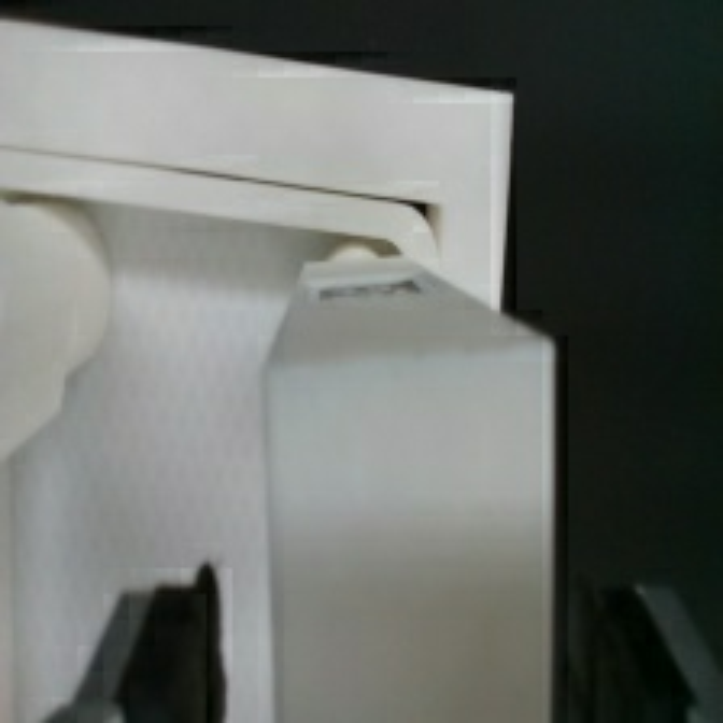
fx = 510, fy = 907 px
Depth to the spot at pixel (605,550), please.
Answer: Depth: 20.7 centimetres.
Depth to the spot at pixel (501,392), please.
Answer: Depth: 5.4 centimetres.
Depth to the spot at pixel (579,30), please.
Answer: Depth: 18.7 centimetres.
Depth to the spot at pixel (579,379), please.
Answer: Depth: 19.9 centimetres.
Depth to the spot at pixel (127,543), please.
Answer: Depth: 19.5 centimetres.
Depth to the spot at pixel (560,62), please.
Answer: Depth: 18.7 centimetres.
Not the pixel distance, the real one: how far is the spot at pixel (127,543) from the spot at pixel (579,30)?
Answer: roughly 20.0 centimetres
